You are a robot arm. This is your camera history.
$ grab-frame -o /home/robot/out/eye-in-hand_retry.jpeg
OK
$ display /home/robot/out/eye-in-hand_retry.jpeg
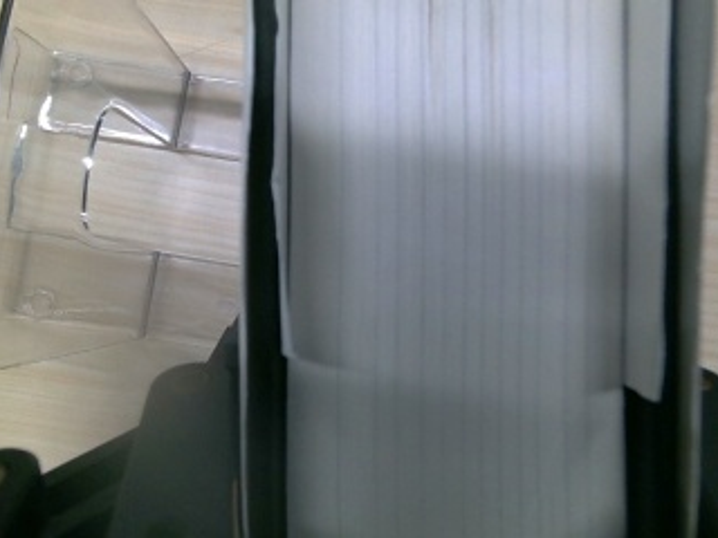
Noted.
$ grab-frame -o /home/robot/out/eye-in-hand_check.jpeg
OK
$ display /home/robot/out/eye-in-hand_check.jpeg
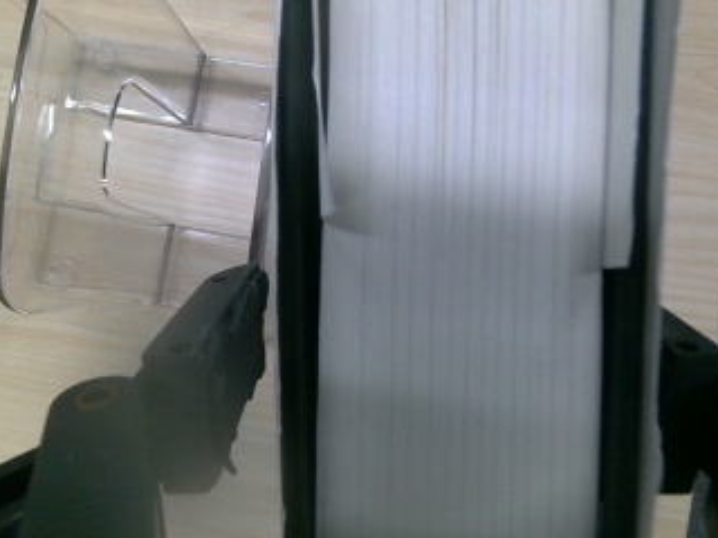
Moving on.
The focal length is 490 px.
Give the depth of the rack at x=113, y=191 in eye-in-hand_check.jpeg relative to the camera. The depth is 277 millimeters.
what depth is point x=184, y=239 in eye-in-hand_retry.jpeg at It's roughly 260 millimeters from the lens.
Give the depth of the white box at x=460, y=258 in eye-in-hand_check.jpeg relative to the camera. Around 64 millimeters.
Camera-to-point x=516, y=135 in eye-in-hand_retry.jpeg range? 63 millimeters.
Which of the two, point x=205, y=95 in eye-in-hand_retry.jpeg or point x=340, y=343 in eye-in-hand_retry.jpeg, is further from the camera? That would be point x=205, y=95 in eye-in-hand_retry.jpeg.
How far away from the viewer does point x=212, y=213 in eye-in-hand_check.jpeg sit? It's 274 millimeters away.
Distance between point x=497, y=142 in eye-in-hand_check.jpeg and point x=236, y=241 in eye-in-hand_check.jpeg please About 228 millimeters.
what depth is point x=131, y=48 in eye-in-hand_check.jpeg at About 277 millimeters.
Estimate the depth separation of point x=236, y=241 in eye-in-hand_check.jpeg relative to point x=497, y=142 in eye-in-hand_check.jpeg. Close to 211 millimeters.
